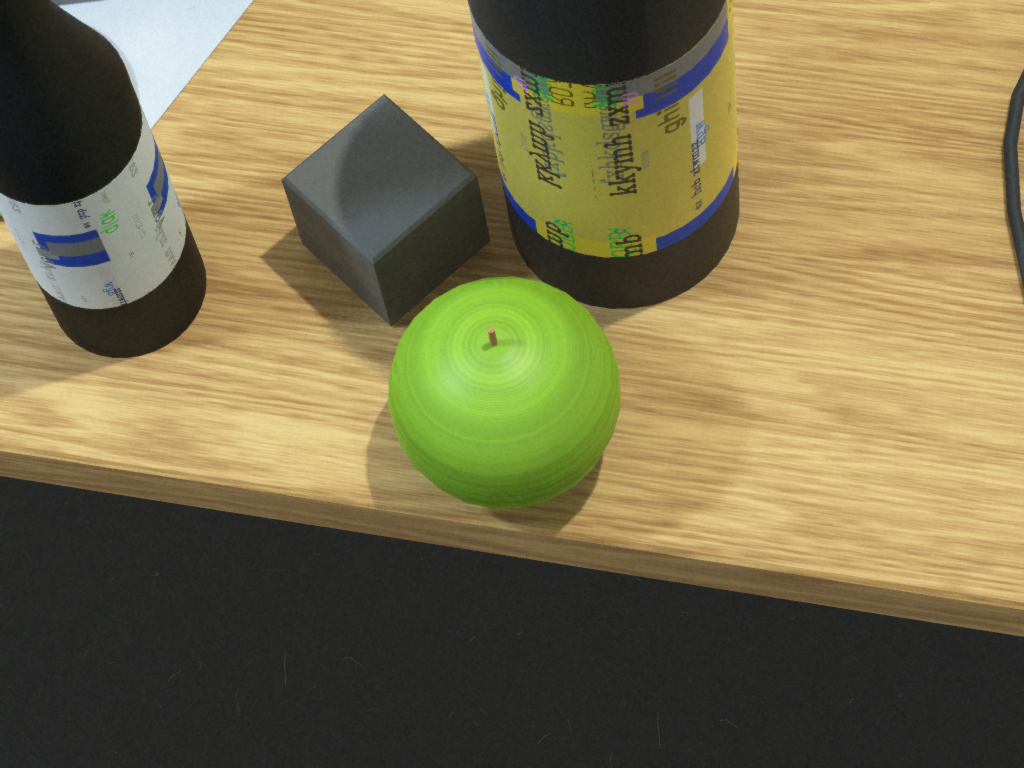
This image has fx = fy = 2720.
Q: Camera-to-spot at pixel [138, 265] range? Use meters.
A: 0.975
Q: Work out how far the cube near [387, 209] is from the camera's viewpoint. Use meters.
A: 0.986
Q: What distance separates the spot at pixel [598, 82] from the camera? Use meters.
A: 0.878
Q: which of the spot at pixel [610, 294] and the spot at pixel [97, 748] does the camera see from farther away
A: spot at pixel [97, 748]
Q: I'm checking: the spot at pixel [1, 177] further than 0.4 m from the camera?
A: yes
